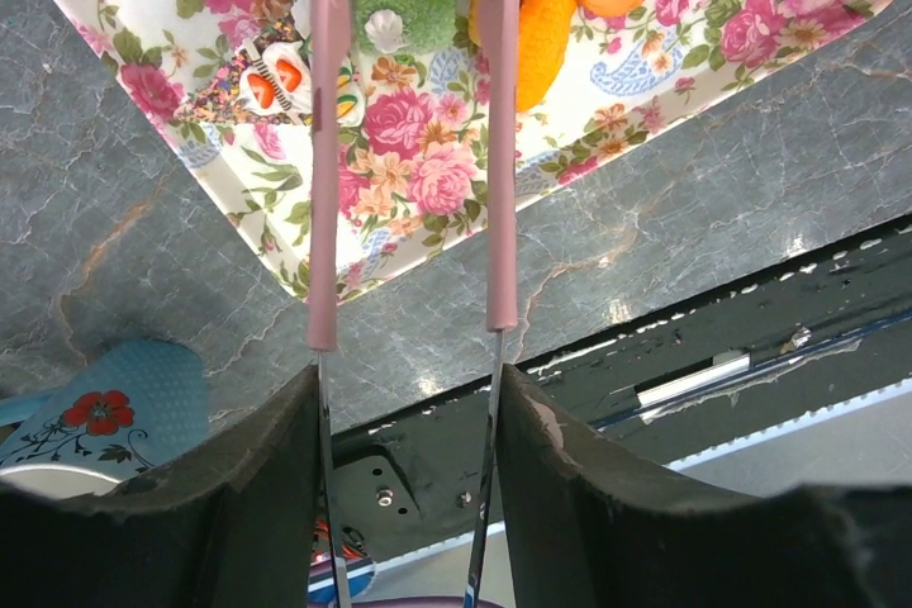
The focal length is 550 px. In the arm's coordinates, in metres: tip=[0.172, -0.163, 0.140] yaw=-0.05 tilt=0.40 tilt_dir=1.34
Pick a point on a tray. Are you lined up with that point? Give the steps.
Tray: at (403, 177)
Where the gripper would land: (390, 218)
Error right in the image: about 0.006 m
Error up in the image: about 0.019 m
Image right, in the arm's axes = (cos(yaw), sin(yaw)) = (cos(-0.05), sin(-0.05)) = (0.999, -0.050)
Image up, in the arm's axes = (-sin(yaw), cos(yaw)) = (0.050, 0.999)
Move = error right * image right + error up * image up = 0.006 * (0.999, -0.050) + 0.019 * (0.050, 0.999) = (0.007, 0.019) m
New position = tip + move = (0.172, -0.163) + (0.007, 0.019) = (0.179, -0.144) m
Length of the move = sqrt(0.007^2 + 0.019^2) = 0.02025 m
Lined up (within 0.02 m)? 0.02025 >= 0.02, so no
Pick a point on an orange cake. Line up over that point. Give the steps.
Orange cake: at (542, 46)
Where the gripper would land: (390, 218)
Error right in the image: about 0.058 m
Error up in the image: about 0.076 m
Image right, in the arm's axes = (cos(yaw), sin(yaw)) = (cos(-0.05), sin(-0.05)) = (0.999, -0.050)
Image up, in the arm's axes = (-sin(yaw), cos(yaw)) = (0.050, 0.999)
Move = error right * image right + error up * image up = 0.058 * (0.999, -0.050) + 0.076 * (0.050, 0.999) = (0.062, 0.073) m
New position = tip + move = (0.172, -0.163) + (0.062, 0.073) = (0.234, -0.090) m
Length of the move = sqrt(0.062^2 + 0.073^2) = 0.096 m
Lined up to begin with (within 0.02 m)? 0.096 >= 0.02, so no
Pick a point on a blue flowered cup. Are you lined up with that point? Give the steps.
Blue flowered cup: at (124, 399)
Where the gripper would land: (390, 218)
Error right in the image: about -0.115 m
Error up in the image: about -0.056 m
Image right, in the arm's axes = (cos(yaw), sin(yaw)) = (cos(-0.05), sin(-0.05)) = (0.999, -0.050)
Image up, in the arm's axes = (-sin(yaw), cos(yaw)) = (0.050, 0.999)
Move = error right * image right + error up * image up = -0.115 * (0.999, -0.050) + (-0.056) * (0.050, 0.999) = (-0.118, -0.050) m
New position = tip + move = (0.172, -0.163) + (-0.118, -0.050) = (0.054, -0.213) m
Length of the move = sqrt((-0.118)^2 + (-0.050)^2) = 0.128 m
Lined up (within 0.02 m)? 0.128 >= 0.02, so no
